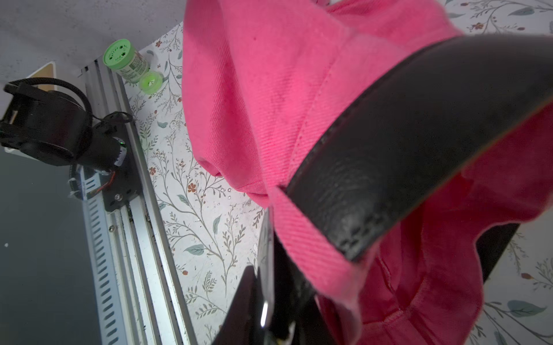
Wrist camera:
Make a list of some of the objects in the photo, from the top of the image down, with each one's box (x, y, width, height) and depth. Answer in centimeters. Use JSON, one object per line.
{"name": "green round cap", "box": [103, 39, 32, 31], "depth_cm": 40.9}
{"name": "green-lidded plastic container", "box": [103, 39, 46, 44], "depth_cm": 40.4}
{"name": "green round cap", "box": [138, 70, 25, 25], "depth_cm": 43.0}

